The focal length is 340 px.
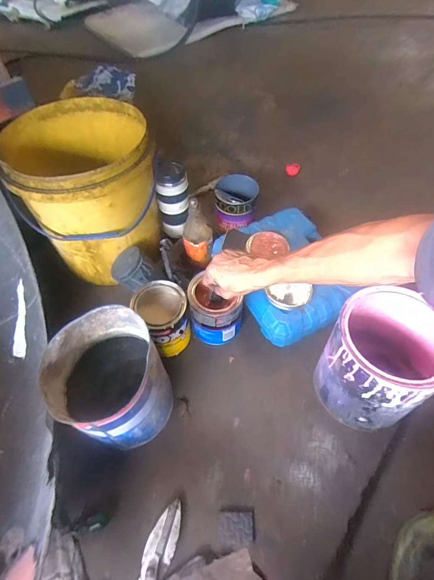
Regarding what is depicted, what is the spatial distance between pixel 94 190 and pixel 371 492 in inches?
25.49

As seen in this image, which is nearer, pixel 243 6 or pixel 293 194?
pixel 293 194

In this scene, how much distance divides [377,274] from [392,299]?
158 mm

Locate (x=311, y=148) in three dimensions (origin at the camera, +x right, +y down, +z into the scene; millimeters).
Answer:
(326, -490, 1179)

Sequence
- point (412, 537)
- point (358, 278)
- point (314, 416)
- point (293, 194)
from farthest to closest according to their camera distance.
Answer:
point (293, 194) > point (314, 416) > point (412, 537) > point (358, 278)

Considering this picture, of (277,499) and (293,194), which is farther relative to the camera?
(293,194)

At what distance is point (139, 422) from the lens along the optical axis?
514 millimetres

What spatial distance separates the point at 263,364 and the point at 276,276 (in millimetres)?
234

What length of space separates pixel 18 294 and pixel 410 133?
51.35 inches

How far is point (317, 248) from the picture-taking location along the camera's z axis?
0.462m

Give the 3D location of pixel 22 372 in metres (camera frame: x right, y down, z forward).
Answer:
(-0.366, 0.155, 0.645)

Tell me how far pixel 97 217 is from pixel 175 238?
0.252 meters

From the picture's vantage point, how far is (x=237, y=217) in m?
0.796

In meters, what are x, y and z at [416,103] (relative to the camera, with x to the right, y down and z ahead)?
(0.706, -0.660, 1.208)

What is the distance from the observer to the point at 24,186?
0.552m

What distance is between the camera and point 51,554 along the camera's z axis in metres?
0.507

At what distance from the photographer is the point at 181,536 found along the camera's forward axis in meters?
0.517

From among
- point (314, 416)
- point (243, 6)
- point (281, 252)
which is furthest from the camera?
point (243, 6)

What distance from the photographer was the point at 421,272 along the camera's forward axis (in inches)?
12.84

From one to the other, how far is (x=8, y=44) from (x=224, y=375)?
5.837 ft

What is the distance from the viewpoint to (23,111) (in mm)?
646

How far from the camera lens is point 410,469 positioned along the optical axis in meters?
0.558
